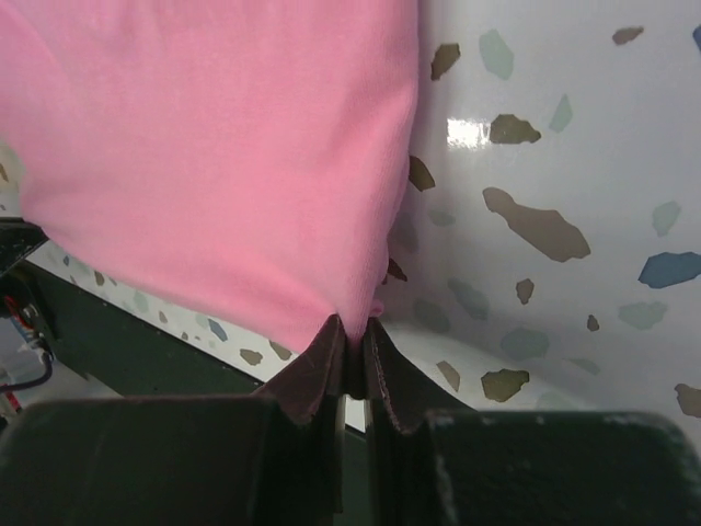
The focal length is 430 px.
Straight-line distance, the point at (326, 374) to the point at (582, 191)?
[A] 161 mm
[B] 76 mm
[B]
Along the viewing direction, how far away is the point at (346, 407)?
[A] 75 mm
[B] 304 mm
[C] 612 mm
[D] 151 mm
[A]
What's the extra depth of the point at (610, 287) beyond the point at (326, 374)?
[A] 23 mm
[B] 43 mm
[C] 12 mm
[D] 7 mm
[A]
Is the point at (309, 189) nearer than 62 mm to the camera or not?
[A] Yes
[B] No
[B]
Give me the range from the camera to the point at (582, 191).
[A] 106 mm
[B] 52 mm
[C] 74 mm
[A]
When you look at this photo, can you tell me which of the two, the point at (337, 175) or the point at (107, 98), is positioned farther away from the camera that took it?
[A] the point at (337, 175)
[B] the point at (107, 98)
[B]
